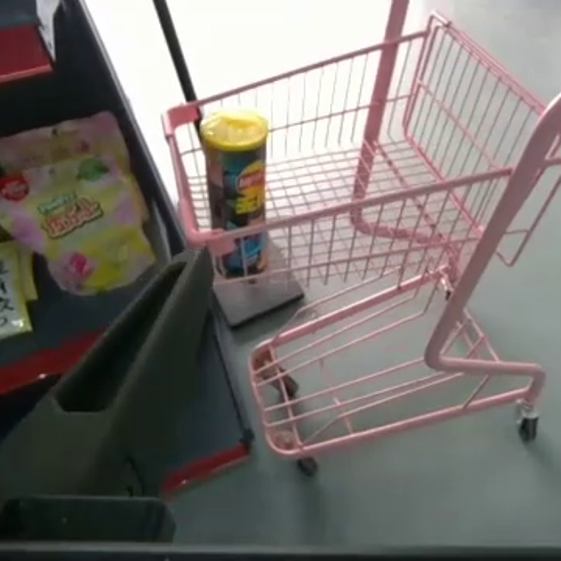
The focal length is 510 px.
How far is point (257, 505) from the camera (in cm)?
107.5
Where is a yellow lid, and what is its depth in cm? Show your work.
Pixel: (232, 127)
Edges: (200, 130), (267, 130)
Size in the image = 267 − 200 = 67 px
Real size ≈ 6.8 cm
Depth = focal length × real size / size in the image = 510 × 6.8 / 67 = 51.8 cm
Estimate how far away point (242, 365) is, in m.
1.298
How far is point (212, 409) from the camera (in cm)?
107.9
